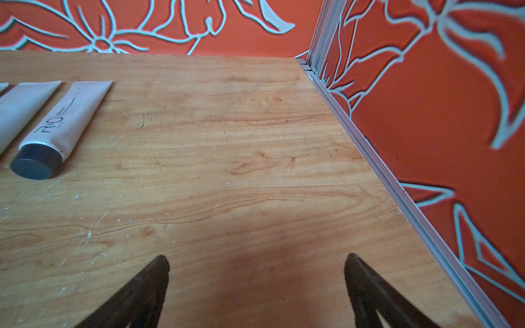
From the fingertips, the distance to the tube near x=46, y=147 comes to 9.1 in.
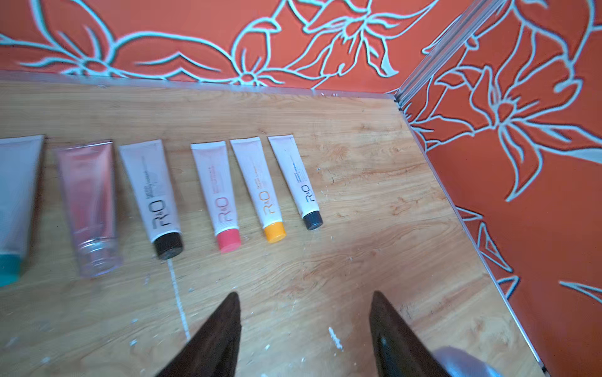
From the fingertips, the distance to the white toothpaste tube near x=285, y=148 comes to 11.9 in.
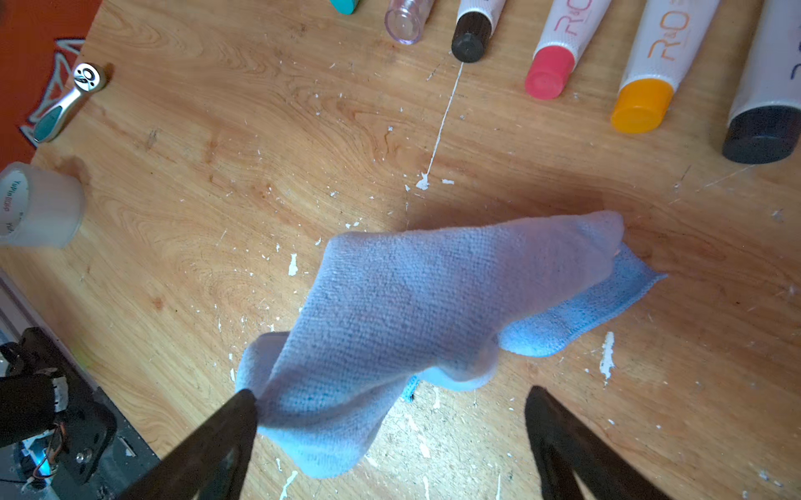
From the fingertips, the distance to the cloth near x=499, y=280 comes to 2.6 in.
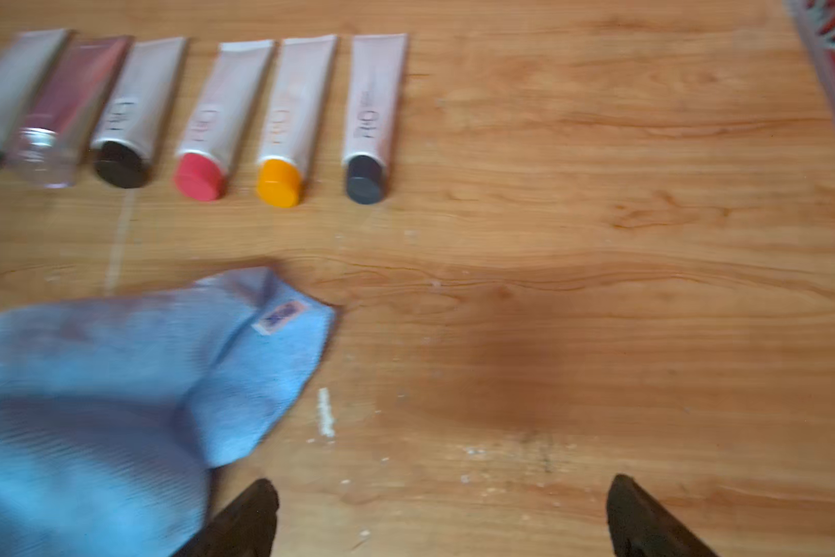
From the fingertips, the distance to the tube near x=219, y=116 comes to 12.2 in.
